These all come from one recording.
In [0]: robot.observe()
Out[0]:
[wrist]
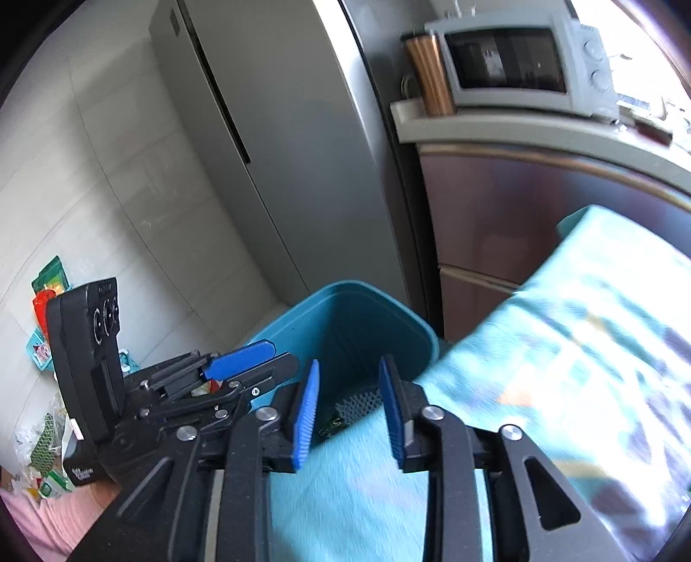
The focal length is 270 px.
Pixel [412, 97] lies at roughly 18.2in from the camera.
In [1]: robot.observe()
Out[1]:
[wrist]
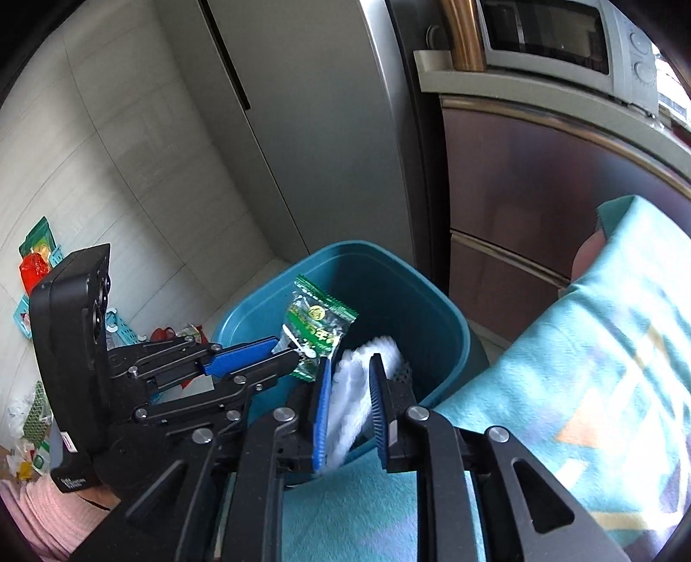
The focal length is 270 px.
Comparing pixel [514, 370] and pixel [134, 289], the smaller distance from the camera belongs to pixel [514, 370].
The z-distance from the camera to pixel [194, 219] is 40.7in.
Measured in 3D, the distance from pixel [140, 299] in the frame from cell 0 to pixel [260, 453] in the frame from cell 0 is 50.8in.
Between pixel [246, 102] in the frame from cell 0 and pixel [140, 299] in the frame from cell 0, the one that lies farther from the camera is pixel [140, 299] in the frame from cell 0.
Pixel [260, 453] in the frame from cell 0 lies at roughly 2.4in from the camera.
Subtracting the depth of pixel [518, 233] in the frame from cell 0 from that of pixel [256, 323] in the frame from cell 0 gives 39.2in.
